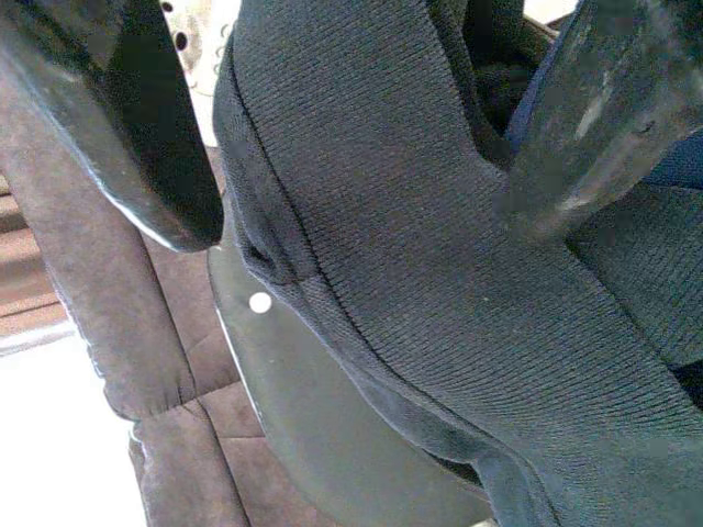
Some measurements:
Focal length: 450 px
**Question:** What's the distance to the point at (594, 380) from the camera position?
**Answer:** 9.7 centimetres

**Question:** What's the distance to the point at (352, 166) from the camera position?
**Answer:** 9.9 centimetres

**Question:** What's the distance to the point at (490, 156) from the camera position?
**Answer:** 10.2 centimetres

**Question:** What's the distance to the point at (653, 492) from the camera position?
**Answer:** 11.7 centimetres

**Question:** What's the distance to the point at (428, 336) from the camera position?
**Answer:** 10.4 centimetres

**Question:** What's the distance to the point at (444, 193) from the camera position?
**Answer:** 10.2 centimetres

